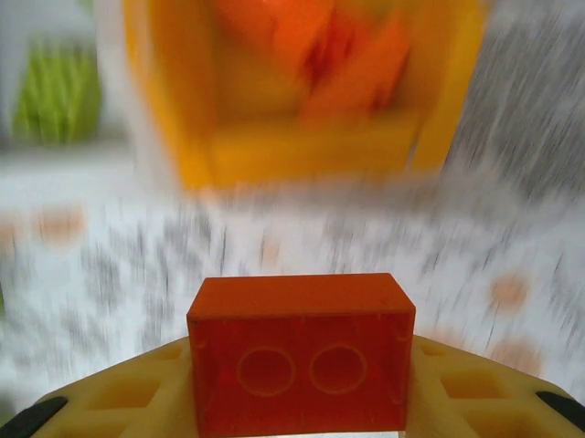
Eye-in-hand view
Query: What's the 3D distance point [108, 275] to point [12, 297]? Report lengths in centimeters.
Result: About 5.6 centimeters apart.
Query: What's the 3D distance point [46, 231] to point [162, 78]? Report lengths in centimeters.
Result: About 13.1 centimeters apart.
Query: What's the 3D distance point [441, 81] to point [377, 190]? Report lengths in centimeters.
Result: About 7.0 centimeters apart.
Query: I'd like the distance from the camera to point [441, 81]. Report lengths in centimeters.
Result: That's 13.4 centimeters.
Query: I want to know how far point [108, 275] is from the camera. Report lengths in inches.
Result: The camera is 7.7 inches from point [108, 275].
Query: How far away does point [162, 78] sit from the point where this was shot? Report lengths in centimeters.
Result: 12.3 centimeters, roughly.
